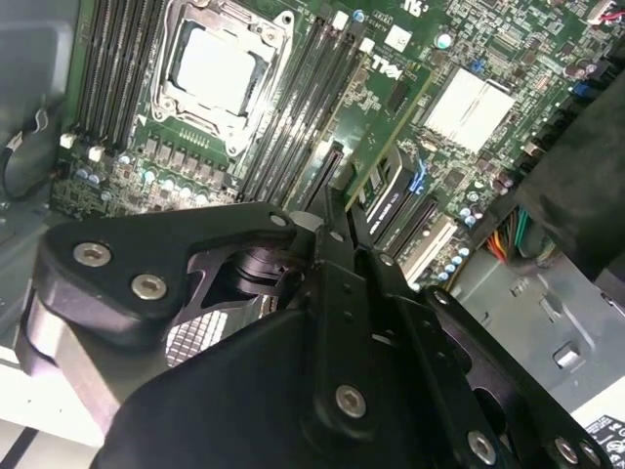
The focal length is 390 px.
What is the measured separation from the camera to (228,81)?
0.251 metres

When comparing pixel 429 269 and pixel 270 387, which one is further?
pixel 429 269

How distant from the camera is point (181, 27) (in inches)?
9.34

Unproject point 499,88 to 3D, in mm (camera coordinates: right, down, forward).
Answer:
(123, -93, 250)

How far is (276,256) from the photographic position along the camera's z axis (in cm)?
12.1

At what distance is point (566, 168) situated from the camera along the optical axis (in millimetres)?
226

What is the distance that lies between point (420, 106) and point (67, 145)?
0.800ft

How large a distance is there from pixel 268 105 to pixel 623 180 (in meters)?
0.207

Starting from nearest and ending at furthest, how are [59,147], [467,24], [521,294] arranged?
[467,24] < [521,294] < [59,147]

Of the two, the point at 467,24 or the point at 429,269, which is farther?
the point at 429,269

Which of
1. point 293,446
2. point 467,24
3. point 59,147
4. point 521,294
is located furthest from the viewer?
point 59,147

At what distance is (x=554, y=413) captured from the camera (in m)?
0.092

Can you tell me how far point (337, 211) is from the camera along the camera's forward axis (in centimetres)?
14.9

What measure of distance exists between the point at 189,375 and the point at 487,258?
0.283 meters

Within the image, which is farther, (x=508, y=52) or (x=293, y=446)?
(x=508, y=52)

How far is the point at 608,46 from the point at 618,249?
14.1 centimetres

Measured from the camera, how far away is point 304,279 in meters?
0.112

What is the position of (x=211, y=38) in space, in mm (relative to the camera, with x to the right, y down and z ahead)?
(-62, -120, 238)

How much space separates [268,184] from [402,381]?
8.90 inches

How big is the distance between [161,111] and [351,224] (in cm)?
18.4

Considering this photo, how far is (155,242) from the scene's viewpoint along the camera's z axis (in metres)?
0.084

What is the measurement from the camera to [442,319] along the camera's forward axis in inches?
4.57

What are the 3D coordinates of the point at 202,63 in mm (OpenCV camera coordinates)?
(-69, -108, 245)
